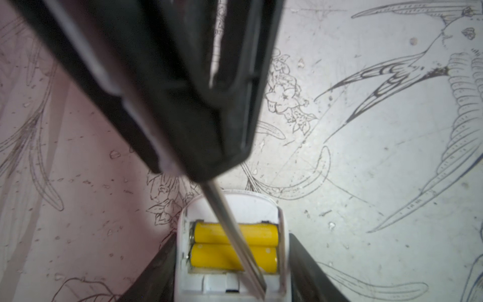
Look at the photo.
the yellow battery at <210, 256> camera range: 8.1 cm
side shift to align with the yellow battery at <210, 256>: Left by 1.0 cm
